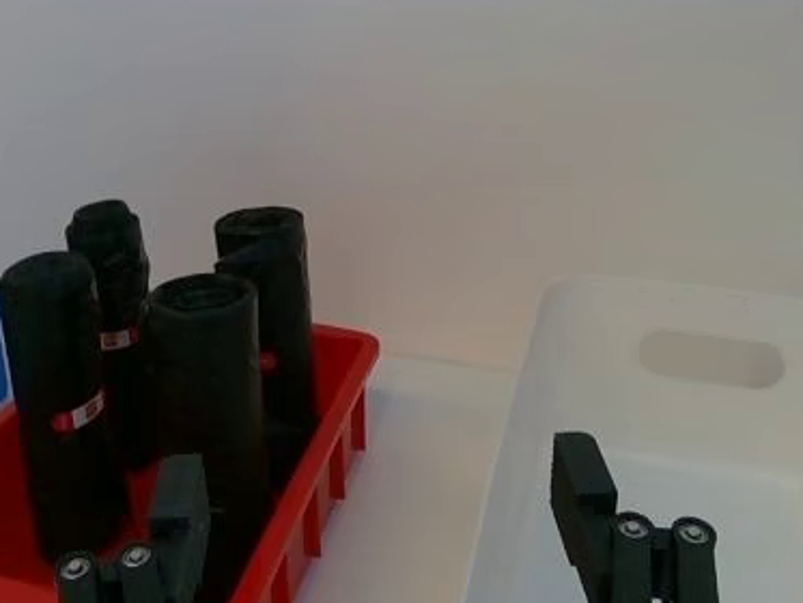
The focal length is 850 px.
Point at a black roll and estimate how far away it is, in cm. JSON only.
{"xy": [74, 479], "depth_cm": 41.1}
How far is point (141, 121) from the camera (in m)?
0.62
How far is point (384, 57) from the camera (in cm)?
54.6
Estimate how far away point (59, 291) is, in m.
0.38
